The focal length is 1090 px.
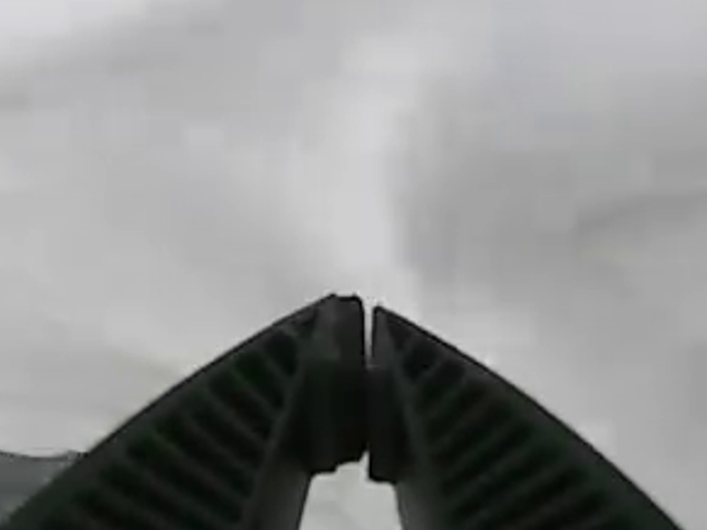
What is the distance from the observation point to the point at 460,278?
0.16 metres

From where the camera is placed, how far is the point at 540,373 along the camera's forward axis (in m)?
0.17

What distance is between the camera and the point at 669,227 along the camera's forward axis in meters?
0.15

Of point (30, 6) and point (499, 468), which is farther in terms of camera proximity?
point (30, 6)

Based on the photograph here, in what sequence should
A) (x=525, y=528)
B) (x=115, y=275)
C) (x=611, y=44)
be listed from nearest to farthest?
(x=525, y=528), (x=611, y=44), (x=115, y=275)

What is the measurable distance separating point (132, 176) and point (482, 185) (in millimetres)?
48

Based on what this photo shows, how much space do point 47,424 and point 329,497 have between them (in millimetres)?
44

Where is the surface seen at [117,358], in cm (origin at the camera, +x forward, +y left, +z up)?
(16.7, 3.4, -1.3)

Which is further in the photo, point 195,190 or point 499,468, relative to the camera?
point 195,190

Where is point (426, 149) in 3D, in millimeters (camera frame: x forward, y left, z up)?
(149, -10, 16)

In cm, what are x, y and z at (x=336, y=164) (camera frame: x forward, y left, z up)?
(15.1, 0.2, 1.4)

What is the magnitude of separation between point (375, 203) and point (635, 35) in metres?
0.04

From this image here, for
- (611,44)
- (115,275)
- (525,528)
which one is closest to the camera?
(525,528)

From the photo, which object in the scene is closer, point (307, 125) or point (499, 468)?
point (499, 468)

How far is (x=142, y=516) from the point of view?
3.80 inches

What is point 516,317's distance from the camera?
6.34 inches

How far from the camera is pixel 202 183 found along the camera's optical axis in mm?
153

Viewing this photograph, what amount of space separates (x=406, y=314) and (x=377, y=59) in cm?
3.9

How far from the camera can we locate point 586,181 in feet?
0.49

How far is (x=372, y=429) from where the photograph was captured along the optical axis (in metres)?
0.12

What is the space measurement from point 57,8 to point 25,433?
0.07m

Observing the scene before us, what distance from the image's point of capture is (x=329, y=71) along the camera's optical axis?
14.5 centimetres

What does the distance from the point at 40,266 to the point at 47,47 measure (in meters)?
0.03
